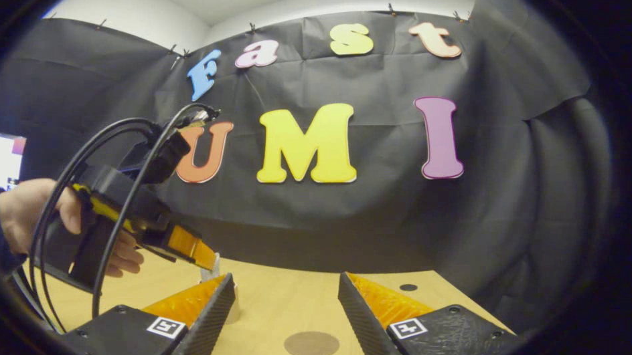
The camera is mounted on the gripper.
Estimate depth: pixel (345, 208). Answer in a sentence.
The camera is 26.3 in from pixel (345, 208).
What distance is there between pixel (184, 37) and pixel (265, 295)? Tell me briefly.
approx 78.9 in
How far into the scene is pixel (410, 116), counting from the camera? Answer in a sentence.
The depth is 24.7 in.
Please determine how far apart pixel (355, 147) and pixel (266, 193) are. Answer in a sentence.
I get 14.1 in.
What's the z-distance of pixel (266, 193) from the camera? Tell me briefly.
About 29.8 in from the camera.
